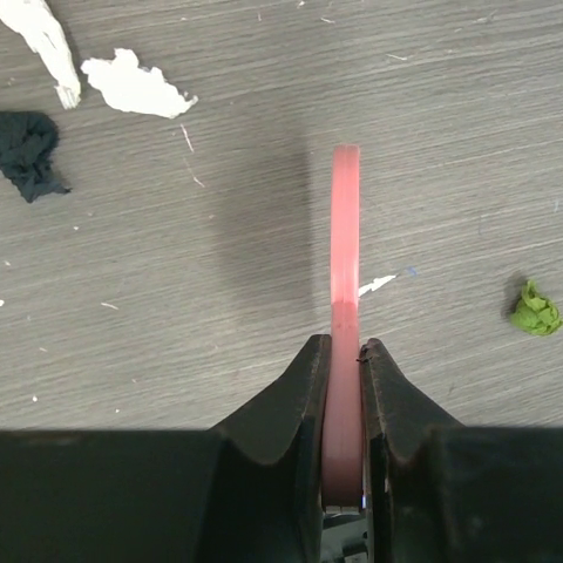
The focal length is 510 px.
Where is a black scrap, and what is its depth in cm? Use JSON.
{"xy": [15, 147], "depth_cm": 28.1}
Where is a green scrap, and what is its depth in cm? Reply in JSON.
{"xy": [536, 311], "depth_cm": 34.2}
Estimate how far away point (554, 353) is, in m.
0.382
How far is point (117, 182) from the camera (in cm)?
30.0
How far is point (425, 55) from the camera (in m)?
0.318
